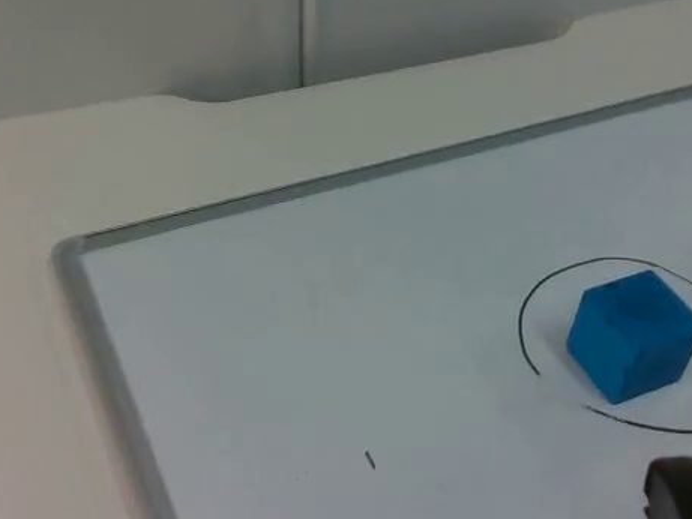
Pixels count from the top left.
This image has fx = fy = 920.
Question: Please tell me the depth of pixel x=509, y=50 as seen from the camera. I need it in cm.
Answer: 84.5

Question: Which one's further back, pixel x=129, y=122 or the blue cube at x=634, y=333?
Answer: pixel x=129, y=122

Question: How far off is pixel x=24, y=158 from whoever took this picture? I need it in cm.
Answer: 68.4

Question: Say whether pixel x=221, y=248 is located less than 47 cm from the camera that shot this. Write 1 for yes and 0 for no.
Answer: 0

